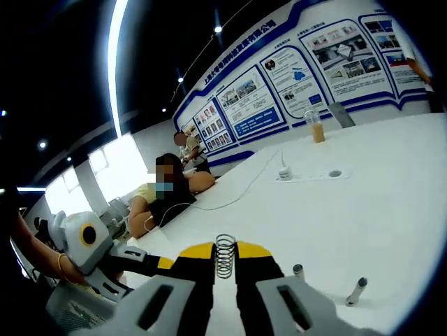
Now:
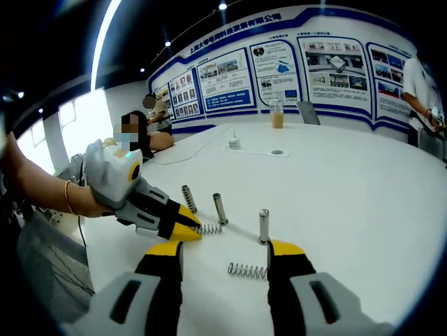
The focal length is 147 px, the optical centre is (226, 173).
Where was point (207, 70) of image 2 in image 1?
[228, 97]
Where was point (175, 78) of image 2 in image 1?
[199, 112]
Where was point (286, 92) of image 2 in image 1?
[310, 98]
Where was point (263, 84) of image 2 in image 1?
[286, 97]
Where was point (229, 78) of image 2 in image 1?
[251, 99]
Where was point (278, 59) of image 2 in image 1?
[291, 66]
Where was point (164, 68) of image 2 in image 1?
[185, 104]
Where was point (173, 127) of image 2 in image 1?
[209, 160]
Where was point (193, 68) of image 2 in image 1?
[213, 98]
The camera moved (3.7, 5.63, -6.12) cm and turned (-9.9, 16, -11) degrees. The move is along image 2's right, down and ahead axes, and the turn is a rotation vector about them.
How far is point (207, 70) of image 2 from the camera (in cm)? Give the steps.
Same point in image 1: (228, 97)
Lens distortion: too large to triangulate
Depth by eye ~ 233.7 cm
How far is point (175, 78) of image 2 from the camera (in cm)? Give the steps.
Same point in image 1: (199, 112)
Lens distortion: too large to triangulate
Depth by eye ~ 294.5 cm
